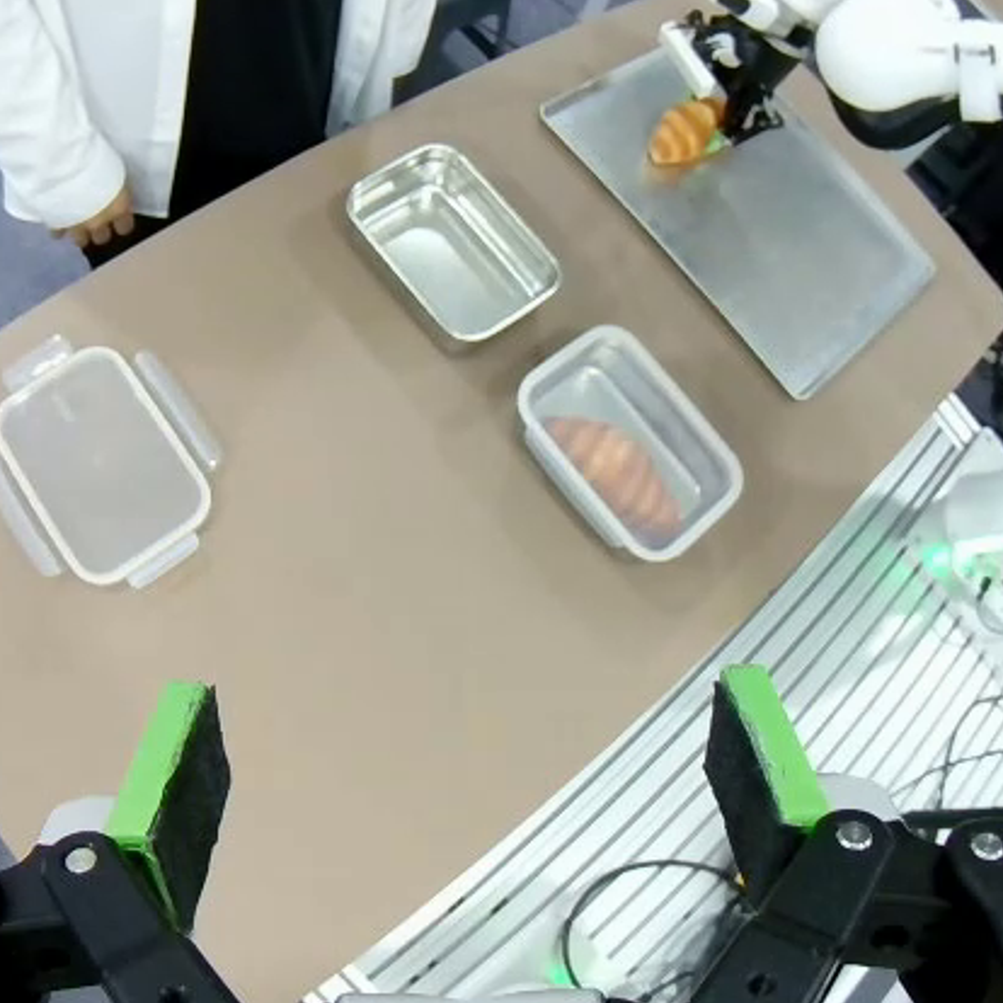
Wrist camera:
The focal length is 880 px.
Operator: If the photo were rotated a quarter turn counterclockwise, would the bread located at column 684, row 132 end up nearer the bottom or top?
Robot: top
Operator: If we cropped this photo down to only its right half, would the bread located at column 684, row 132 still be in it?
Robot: yes
